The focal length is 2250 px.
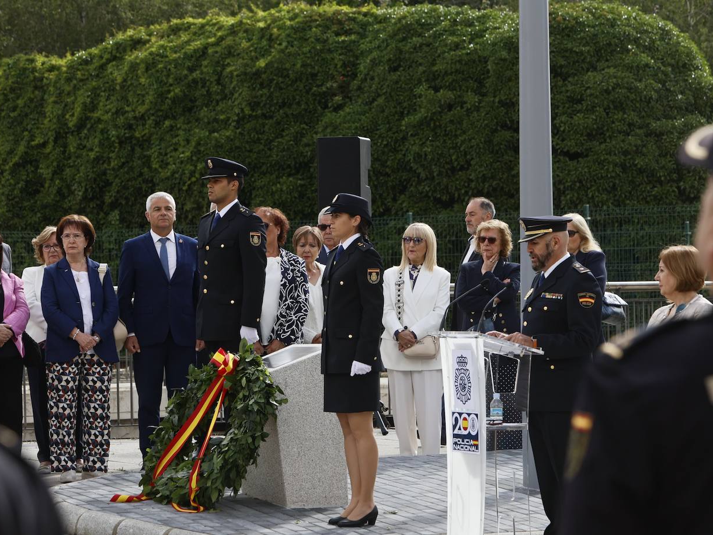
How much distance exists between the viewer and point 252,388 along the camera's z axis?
15.7 meters

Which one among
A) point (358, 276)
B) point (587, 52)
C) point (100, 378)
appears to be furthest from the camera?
point (587, 52)

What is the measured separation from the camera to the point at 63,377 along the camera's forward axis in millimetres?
19091

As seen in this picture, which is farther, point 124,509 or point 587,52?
point 587,52

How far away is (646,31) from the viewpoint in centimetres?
4170

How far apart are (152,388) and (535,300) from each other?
280 inches

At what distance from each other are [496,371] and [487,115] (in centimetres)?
2700

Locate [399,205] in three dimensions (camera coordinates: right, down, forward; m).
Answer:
(0.79, -1.12, 40.91)

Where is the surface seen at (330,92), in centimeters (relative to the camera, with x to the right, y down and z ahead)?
(-51, -343, 4400)

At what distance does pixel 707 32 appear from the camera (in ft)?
238

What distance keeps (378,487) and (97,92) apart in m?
31.5

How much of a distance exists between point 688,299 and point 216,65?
1250 inches

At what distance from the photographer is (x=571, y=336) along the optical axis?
41.6ft

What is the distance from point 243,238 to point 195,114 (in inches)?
1081

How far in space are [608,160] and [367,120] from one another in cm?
502

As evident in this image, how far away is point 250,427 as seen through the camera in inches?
610

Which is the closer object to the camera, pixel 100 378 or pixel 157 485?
pixel 157 485

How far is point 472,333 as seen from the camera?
1245cm

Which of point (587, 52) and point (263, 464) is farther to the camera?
point (587, 52)

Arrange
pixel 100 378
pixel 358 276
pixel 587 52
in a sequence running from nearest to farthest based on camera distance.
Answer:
pixel 358 276 < pixel 100 378 < pixel 587 52

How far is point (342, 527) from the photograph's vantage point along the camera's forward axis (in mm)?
14547

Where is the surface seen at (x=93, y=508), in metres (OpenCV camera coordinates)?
(-1.85, 1.70, 15.80)

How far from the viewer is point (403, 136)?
4145 centimetres
